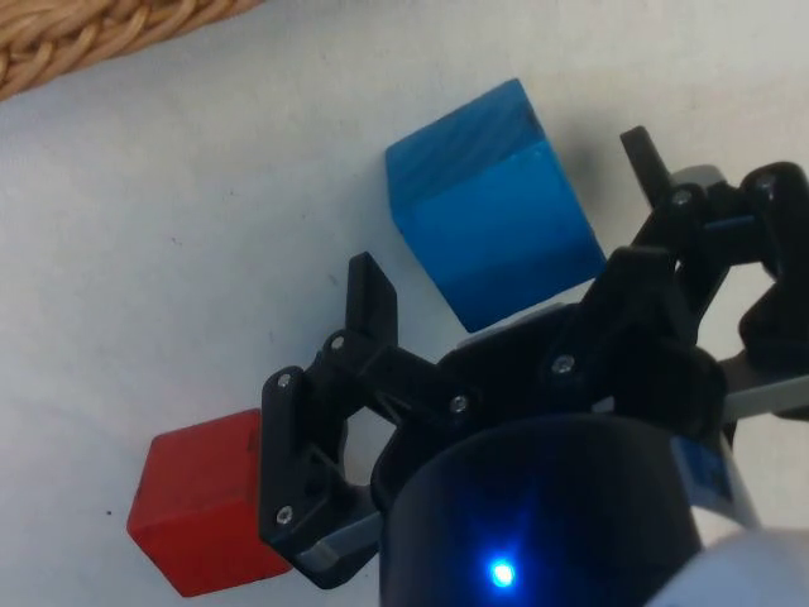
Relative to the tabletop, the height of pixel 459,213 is 53 mm.
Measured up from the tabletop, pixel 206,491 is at 41 mm.
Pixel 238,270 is 0 mm above the tabletop.
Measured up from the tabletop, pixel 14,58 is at 64 mm.
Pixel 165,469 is 23 mm above the tabletop.
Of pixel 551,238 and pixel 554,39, pixel 554,39 is lower.
